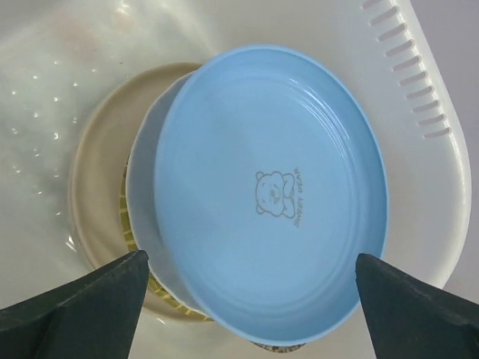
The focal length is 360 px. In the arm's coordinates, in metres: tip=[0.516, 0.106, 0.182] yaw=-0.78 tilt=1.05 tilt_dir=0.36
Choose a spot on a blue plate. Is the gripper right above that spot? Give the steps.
Blue plate: at (272, 197)
Where the gripper would land: (184, 253)
Gap right in the picture ≈ 0.070 m
Gap up in the picture ≈ 0.037 m
Picture right, in the arm's axes = (cos(yaw), sin(yaw)) = (cos(-0.78), sin(-0.78)) = (0.711, -0.703)
Picture up, in the arm's axes = (-sin(yaw), cos(yaw)) = (0.703, 0.711)
Move = gap right * picture right + gap up * picture up = 0.070 * (0.711, -0.703) + 0.037 * (0.703, 0.711) = (0.076, -0.023) m
Goal = tip + move = (0.516, 0.106) + (0.076, -0.023) = (0.592, 0.083) m
Length of the move = sqrt(0.076^2 + (-0.023)^2) = 0.079 m
Lined up (within 0.02 m)? 0.079 >= 0.02, so no
